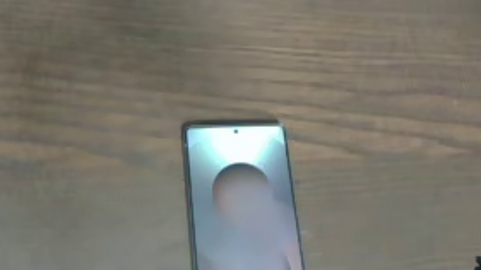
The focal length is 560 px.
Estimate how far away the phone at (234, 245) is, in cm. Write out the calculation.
Physical size ≈ 7.6 cm
Edges: (191, 250), (298, 238)
Size in pixels = sqrt((298 - 191)^2 + (250 - 238)^2) = 108 px
Distance from the camera = focal length * physical size / size in pixels = 560 * 7.6 / 108 = 39.4 cm
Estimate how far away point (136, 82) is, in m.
0.408
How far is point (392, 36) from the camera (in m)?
0.481
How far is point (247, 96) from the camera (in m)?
0.426
